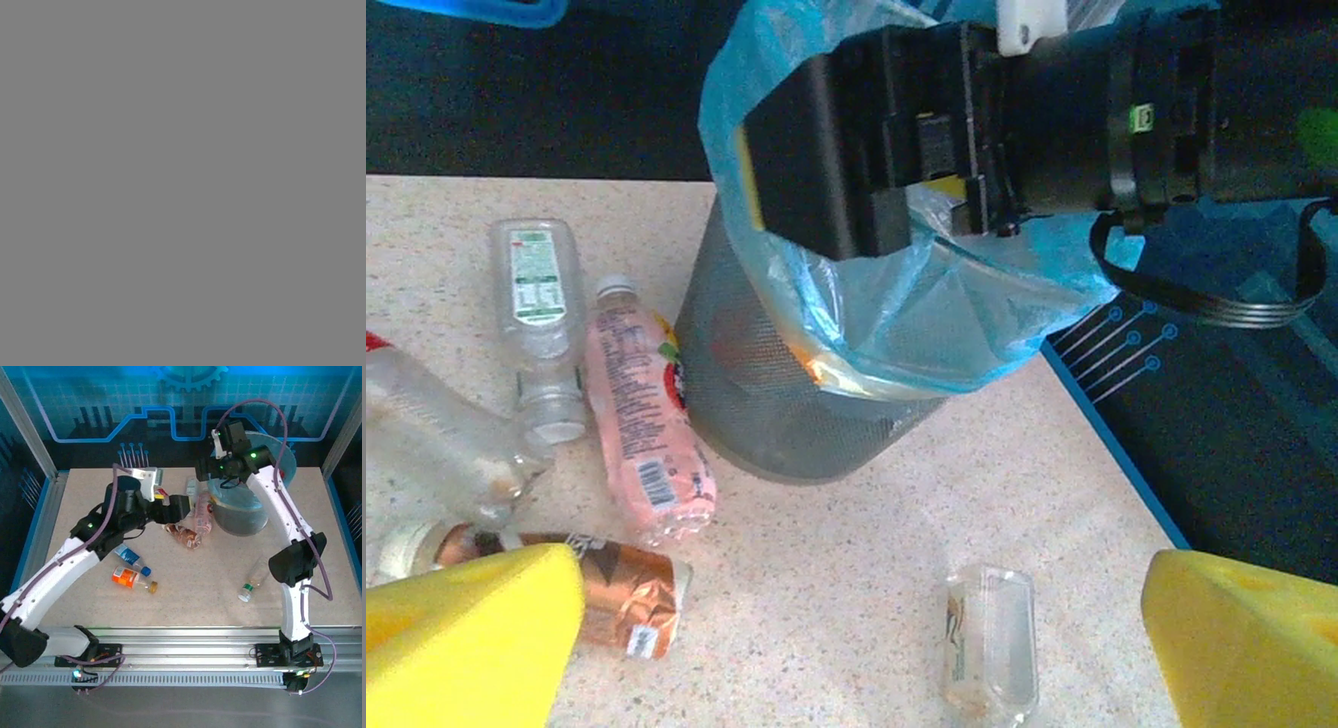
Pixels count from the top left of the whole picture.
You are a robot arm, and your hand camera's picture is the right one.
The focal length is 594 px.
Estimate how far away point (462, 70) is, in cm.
43.6
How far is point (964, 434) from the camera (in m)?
0.614
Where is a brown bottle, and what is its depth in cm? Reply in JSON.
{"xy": [596, 583], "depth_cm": 32.5}
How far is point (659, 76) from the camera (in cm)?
51.7
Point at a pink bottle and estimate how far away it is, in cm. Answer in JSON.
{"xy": [647, 432], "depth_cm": 39.1}
